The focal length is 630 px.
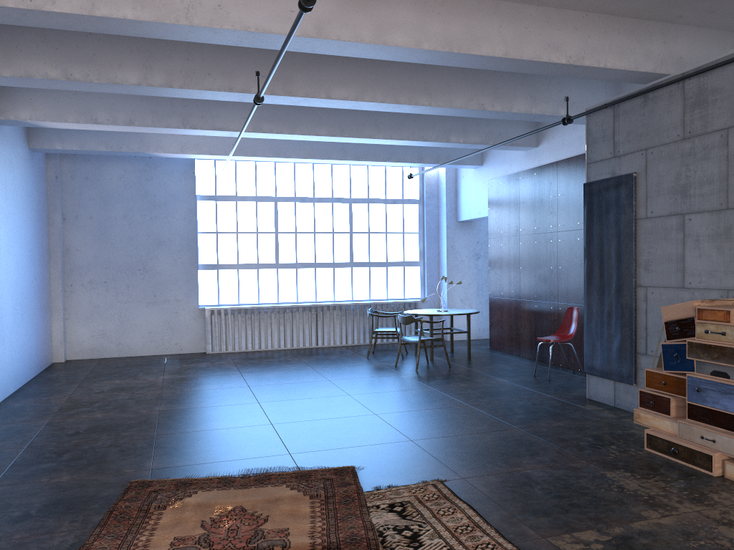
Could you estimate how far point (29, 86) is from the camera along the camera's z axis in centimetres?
643

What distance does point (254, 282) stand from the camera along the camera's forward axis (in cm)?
1247

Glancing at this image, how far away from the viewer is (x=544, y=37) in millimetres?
5895

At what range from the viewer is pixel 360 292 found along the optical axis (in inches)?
519

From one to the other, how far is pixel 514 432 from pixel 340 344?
715 cm

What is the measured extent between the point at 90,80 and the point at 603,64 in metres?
5.04

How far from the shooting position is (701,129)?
18.8 ft

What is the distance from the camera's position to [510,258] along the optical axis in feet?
36.5

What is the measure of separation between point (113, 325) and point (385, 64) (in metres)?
7.33

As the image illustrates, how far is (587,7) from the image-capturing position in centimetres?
592

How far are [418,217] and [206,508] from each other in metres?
10.0

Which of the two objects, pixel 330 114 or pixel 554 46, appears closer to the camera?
pixel 554 46

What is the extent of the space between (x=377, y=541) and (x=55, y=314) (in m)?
9.49

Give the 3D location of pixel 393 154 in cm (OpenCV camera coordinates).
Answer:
(-2, -244, 1152)

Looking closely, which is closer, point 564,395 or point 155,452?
point 155,452

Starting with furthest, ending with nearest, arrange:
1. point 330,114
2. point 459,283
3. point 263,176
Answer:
point 263,176, point 459,283, point 330,114

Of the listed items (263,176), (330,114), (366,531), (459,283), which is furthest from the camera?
(263,176)

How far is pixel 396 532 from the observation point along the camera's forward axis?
371 centimetres

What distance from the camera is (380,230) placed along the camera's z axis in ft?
43.6

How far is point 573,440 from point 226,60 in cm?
519

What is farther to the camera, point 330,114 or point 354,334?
point 354,334

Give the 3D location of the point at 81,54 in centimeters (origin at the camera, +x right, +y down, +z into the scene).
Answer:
(-310, -232, 629)

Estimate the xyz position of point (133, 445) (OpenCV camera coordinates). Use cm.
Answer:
(-236, 142, 575)
